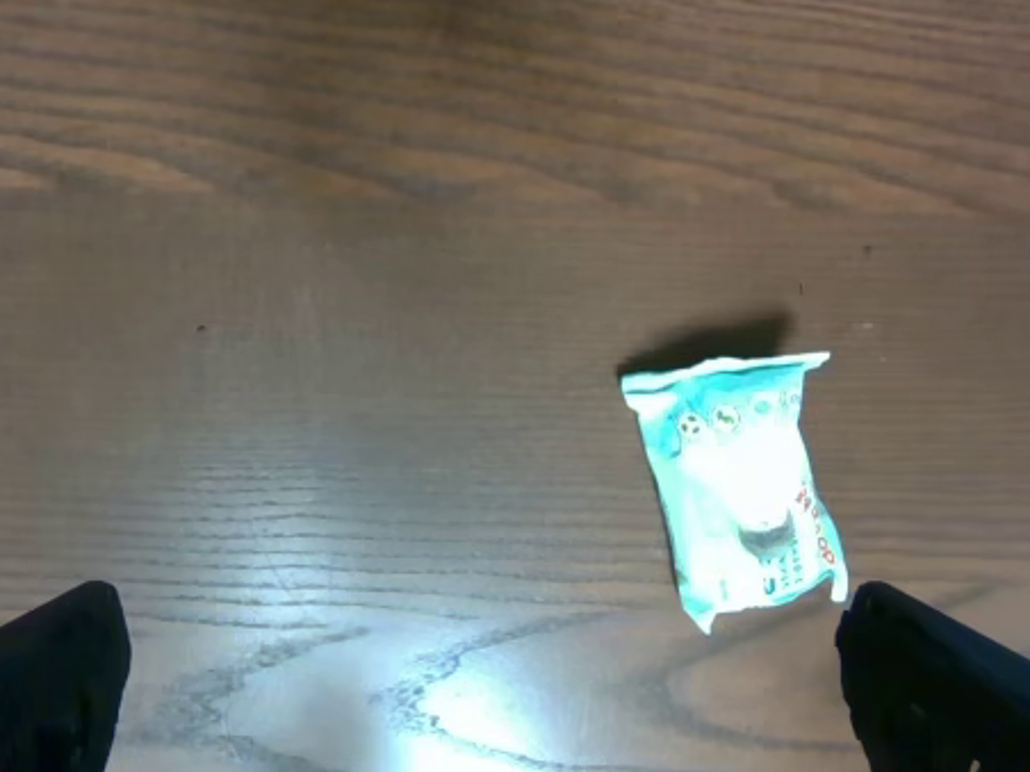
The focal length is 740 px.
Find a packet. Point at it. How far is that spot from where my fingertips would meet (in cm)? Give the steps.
Where the fingertips would meet: at (470, 627), depth ≈ 9.5 cm
Packet: at (753, 531), depth ≈ 31.9 cm
Ahead = object depth − fingertip depth = 31.9 − 9.5 = 22.4 cm
Right of the fingertips ≈ 12.0 cm
Down from the fingertips ≈ 3.8 cm
Distance = √(ahead² + right² + down²) = √(22.4² + 12.0² + 3.8²) = 25.7 cm
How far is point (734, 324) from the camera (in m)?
0.333
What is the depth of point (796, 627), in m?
0.347
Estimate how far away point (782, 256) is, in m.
0.335
